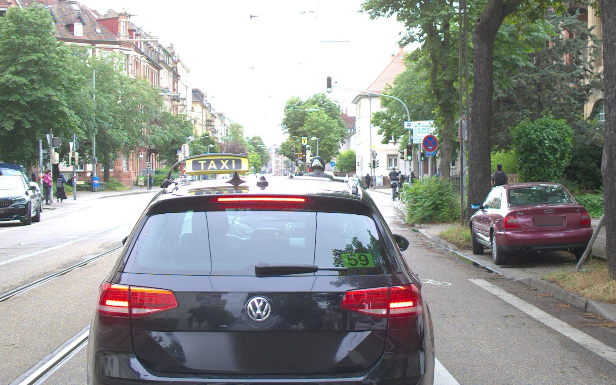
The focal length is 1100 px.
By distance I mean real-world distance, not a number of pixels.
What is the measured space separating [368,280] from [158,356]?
102 cm

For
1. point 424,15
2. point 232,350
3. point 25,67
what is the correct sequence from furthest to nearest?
point 25,67, point 424,15, point 232,350

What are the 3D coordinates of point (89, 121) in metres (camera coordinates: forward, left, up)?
(77.48, 15.24, 4.72)

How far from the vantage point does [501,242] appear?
19.7 m

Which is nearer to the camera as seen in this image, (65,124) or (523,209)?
(523,209)

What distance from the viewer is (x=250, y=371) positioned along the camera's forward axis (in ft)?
16.3

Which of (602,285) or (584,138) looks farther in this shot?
(584,138)

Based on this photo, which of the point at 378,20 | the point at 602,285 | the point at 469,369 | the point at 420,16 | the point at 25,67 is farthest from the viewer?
the point at 25,67

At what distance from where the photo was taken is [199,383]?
4998mm

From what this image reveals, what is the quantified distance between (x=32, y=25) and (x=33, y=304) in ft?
219

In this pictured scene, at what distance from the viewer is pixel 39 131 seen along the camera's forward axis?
256 feet

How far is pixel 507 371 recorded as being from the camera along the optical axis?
28.6 feet

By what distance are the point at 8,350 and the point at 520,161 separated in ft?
122

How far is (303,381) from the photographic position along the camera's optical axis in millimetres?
4957

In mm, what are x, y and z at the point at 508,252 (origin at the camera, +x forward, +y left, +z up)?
(19142, -3526, -1114)

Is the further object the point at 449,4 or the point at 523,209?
the point at 449,4

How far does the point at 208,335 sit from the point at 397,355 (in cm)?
88

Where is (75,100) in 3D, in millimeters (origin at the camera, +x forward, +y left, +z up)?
(76080, 15923, 6078)

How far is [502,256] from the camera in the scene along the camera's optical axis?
19.6 meters

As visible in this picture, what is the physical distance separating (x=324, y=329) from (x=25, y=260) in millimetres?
15639

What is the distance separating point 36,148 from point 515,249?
6183 centimetres

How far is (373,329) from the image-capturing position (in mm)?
4919

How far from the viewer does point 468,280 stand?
54.8 feet
